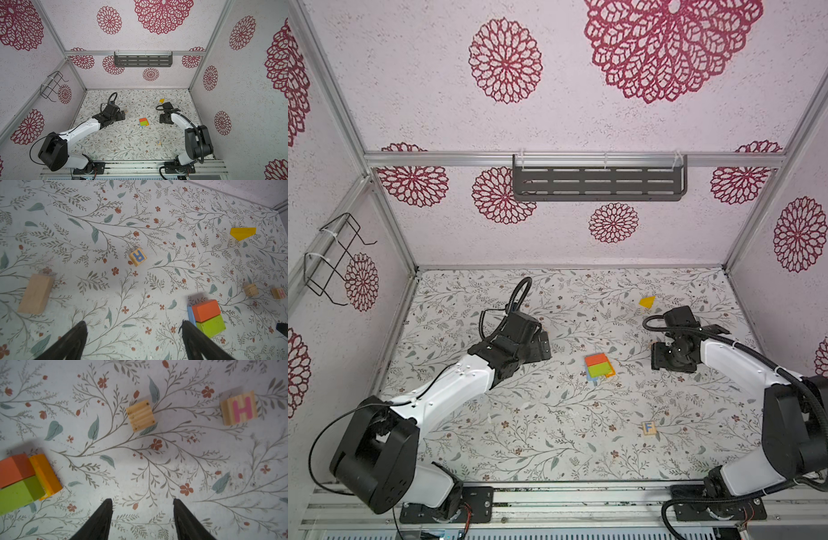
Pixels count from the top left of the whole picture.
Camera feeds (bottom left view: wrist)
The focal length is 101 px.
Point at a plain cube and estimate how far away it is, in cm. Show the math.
Location: (141, 415)
Opposite edges: (129, 420), (152, 411)
Size in the image = √((152 − 129)² + (420 − 411)²) = 25 px
Real size ≈ 2.9 cm
Depth = focal length × real size / size in the image = 101 × 2.9 / 25 = 11.7 cm
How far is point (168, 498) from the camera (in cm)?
15.0
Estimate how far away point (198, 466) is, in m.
0.142
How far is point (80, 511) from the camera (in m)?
0.160
